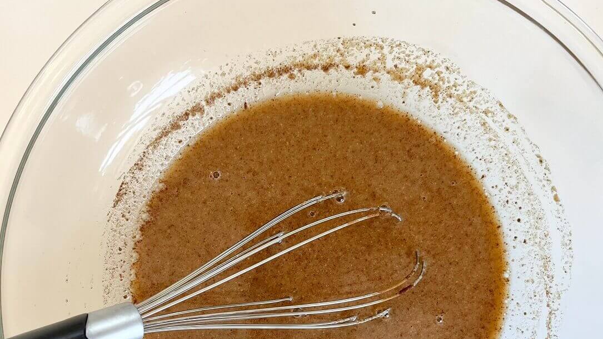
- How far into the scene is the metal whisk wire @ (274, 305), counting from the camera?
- approx. 31.6 cm
